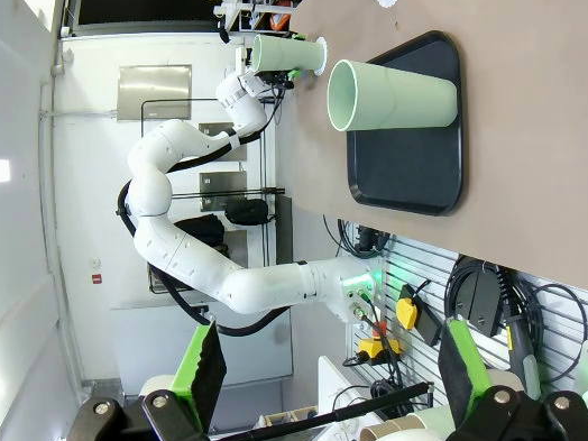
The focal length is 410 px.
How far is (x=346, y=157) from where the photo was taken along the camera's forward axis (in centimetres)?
84.8

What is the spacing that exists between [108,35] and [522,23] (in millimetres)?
4674

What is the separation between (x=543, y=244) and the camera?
37.9cm

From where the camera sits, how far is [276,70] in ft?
3.010

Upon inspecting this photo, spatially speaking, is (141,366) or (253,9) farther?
(141,366)

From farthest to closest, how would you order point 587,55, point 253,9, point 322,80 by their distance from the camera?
point 253,9 > point 322,80 > point 587,55

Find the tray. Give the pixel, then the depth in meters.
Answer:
[407,167], 0.626 meters

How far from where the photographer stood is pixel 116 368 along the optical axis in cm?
427.0

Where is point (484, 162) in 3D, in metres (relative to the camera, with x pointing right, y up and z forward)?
(0.233, 0.073, 0.462)

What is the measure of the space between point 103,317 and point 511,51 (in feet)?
15.320

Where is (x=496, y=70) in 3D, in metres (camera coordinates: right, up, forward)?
(0.238, 0.180, 0.421)

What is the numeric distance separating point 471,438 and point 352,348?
1.162m

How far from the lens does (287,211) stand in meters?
4.446

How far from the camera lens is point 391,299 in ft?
3.185

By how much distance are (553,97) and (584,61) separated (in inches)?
2.13

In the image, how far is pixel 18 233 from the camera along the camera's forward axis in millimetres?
3105

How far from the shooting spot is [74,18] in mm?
3855

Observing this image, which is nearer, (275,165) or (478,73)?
(478,73)
